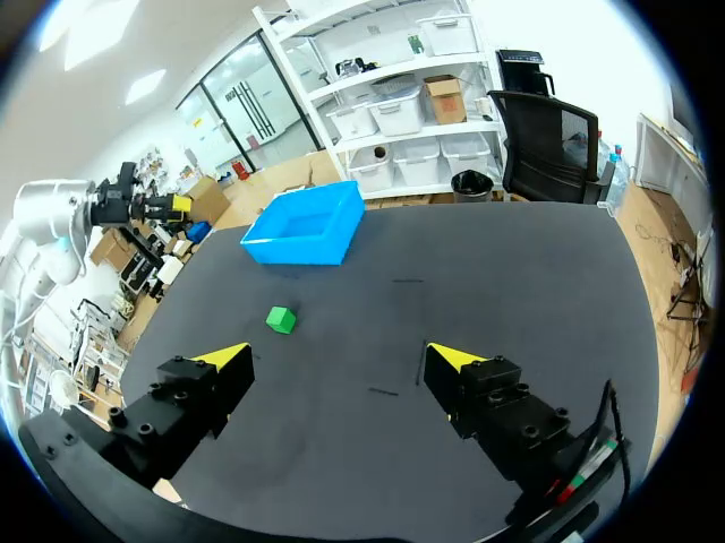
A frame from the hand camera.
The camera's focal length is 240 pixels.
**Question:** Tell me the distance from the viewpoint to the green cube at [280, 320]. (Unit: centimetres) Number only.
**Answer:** 34

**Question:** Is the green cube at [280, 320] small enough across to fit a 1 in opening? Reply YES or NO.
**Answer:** NO.

